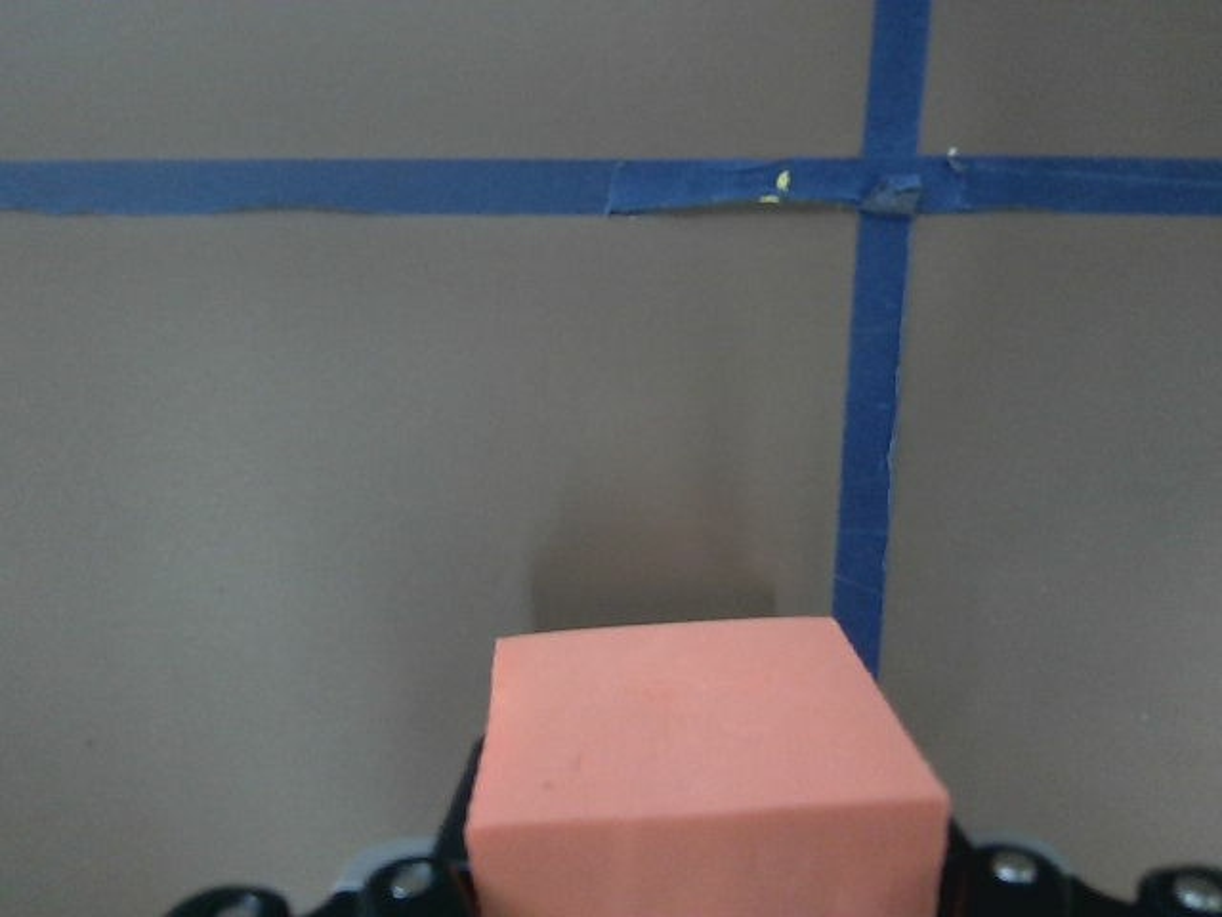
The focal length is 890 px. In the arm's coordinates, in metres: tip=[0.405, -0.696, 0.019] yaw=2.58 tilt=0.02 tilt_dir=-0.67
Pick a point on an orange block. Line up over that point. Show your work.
Orange block: pixel (711, 768)
Spot straight below the gripper: (677, 741)
Error right in the image ≈ 0.003 m
Error up in the image ≈ 0.021 m (measured parallel to the ground, though from here the point appears below the landing spot)
Image right, in the arm's axes = (cos(yaw), sin(yaw)) = (cos(2.58), sin(2.58)) = (-0.846, 0.533)
Image up, in the arm's axes = (-sin(yaw), cos(yaw)) = (-0.533, -0.846)
Move = error right * image right + error up * image up = 0.003 * (-0.846, 0.533) + 0.021 * (-0.533, -0.846) = (-0.014, -0.016) m
New position = tip + move = (0.405, -0.696) + (-0.014, -0.016) = (0.391, -0.712) m
Length of the move = sqrt((-0.014)^2 + (-0.016)^2) = 0.021 m
Lined up to begin with (within 0.02 m)? 0.021 >= 0.02, so no
